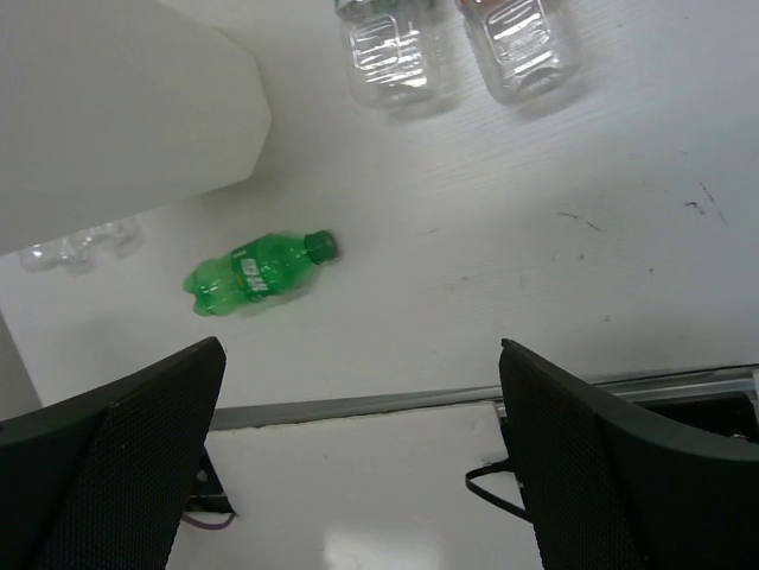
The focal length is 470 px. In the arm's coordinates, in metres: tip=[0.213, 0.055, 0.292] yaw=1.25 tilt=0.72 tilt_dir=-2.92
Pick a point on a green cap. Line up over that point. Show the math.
Green cap: pixel (320, 244)
Spot straight below the gripper: (509, 225)
Gap right in the picture: about -0.170 m
Gap up in the picture: about -0.026 m
Picture right, in the arm's axes = (cos(yaw), sin(yaw)) = (cos(1.25), sin(1.25)) = (0.315, 0.949)
Picture up, in the arm's axes = (-sin(yaw), cos(yaw)) = (-0.949, 0.315)
Move = gap right * picture right + gap up * picture up = -0.170 * (0.315, 0.949) + (-0.026) * (-0.949, 0.315) = (-0.029, -0.170) m
Goal = tip + move = (0.213, 0.055) + (-0.029, -0.170) = (0.184, -0.115) m
Distance to move = sqrt((-0.029)^2 + (-0.170)^2) = 0.172 m
Already lined up (within 0.02 m)? 0.172 >= 0.02, so no
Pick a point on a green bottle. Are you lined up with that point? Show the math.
Green bottle: pixel (273, 266)
Spot straight below the gripper: (509, 225)
Gap right in the picture: about -0.211 m
Gap up in the picture: about -0.047 m
Picture right, in the arm's axes = (cos(yaw), sin(yaw)) = (cos(1.25), sin(1.25)) = (0.315, 0.949)
Picture up, in the arm's axes = (-sin(yaw), cos(yaw)) = (-0.949, 0.315)
Move = gap right * picture right + gap up * picture up = -0.211 * (0.315, 0.949) + (-0.047) * (-0.949, 0.315) = (-0.022, -0.215) m
Goal = tip + move = (0.213, 0.055) + (-0.022, -0.215) = (0.191, -0.160) m
Distance to move = sqrt((-0.022)^2 + (-0.215)^2) = 0.216 m
Lined up (within 0.02 m)? 0.216 >= 0.02, so no
